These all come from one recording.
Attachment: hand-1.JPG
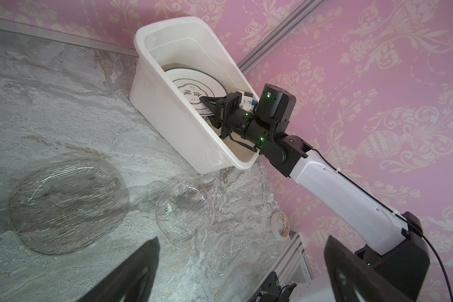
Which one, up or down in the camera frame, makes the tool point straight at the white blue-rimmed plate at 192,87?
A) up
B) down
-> A
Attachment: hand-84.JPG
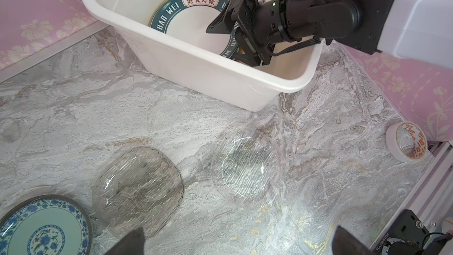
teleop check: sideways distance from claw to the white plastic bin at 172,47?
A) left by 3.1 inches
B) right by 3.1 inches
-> A
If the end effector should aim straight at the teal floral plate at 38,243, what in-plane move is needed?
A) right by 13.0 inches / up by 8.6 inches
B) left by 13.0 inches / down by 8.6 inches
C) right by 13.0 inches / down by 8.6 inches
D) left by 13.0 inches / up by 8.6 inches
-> B
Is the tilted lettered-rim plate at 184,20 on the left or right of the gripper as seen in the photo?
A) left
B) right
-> A
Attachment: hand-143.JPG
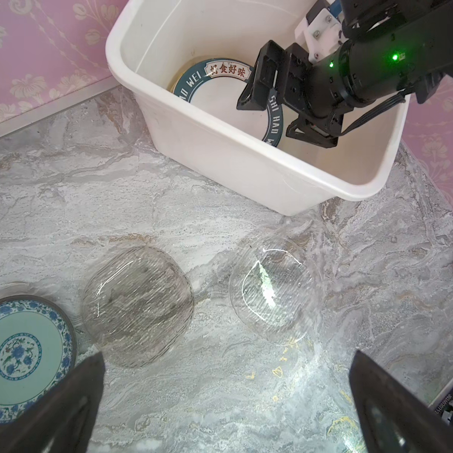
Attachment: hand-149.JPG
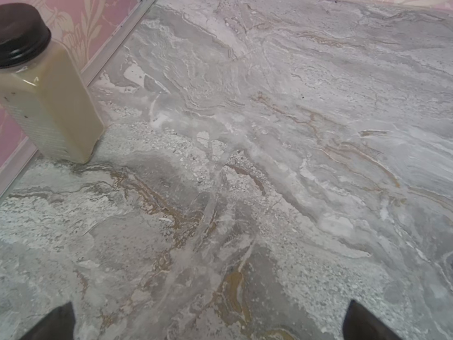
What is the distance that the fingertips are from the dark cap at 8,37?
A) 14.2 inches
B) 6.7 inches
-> B
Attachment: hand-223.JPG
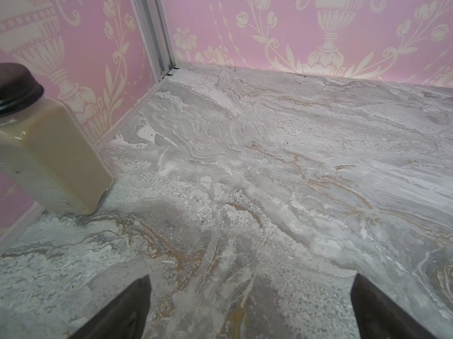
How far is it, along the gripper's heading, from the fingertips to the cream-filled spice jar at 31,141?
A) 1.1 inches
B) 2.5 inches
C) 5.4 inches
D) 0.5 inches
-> B
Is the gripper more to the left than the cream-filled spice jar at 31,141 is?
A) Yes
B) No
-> B
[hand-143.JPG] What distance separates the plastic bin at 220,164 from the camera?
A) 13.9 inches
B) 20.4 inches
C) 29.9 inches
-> A
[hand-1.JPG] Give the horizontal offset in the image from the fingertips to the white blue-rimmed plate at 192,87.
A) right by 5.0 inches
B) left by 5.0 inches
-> B
